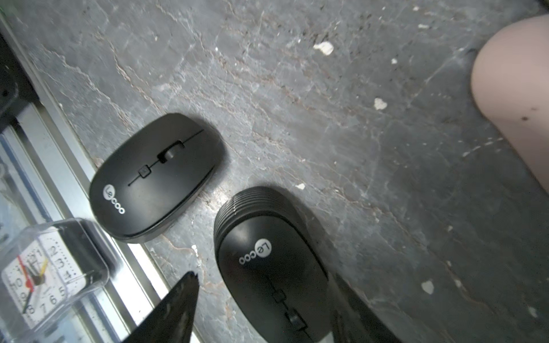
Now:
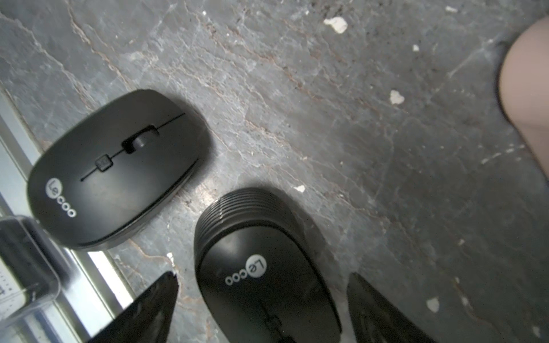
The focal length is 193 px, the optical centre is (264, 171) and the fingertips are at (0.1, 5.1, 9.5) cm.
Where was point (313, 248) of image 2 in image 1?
[314, 237]
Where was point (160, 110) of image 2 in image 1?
[185, 128]
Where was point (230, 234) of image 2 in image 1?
[241, 223]
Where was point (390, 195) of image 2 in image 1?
[380, 188]
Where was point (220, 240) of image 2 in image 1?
[233, 228]
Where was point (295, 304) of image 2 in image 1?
[297, 280]
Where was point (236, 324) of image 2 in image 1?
[248, 297]
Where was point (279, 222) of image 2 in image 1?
[281, 212]
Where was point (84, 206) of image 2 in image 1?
[130, 205]
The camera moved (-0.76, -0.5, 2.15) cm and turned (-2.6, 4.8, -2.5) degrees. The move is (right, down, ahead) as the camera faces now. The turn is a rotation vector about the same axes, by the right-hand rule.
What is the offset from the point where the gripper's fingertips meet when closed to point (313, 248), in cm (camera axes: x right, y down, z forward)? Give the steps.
In image 1: (314, 237)
Lens distortion: small
Corrected for the turn = (314, 237) rotated by (2.6, -4.8, 2.5) degrees = (294, 228)
Shift in y = 228 - 248 = -20 px
Pixels from centre = 228 - 171 = 57 px
Depth = (focal length × move down - pixels from centre × move ahead) / shift = (193 × (-0.5) - 57 × 2.15) / (-20) = (-96.5 - 122.55) / (-20) = -219.05 / (-20) = 11.0 cm
Right of the camera ≈ 2.8 cm
Down from the camera ≈ 4.1 cm
Offset = (right, down, depth) - fingertips = (2.8, 4.1, 11.0) - (0.1, 5.1, 9.5) = (2.7, -1.0, 1.5) cm
Between the fingers? no
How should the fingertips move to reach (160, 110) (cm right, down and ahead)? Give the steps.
In image 1: (185, 128)
Lens distortion: small
Corrected for the turn = (185, 128) rotated by (2.6, -4.8, 2.5) degrees = (167, 113)
Shift in x = 167 - 160 = 7 px, too small to triangulate
Depth by eye ≈ 10.2 cm
Right of the camera ≈ -5.5 cm
Down from the camera ≈ -3.0 cm
Offset = (right, down, depth) - fingertips = (-5.5, -3.0, 10.2) - (0.1, 5.1, 9.5) = (-5.6, -8.1, 0.7) cm
Between the fingers? no
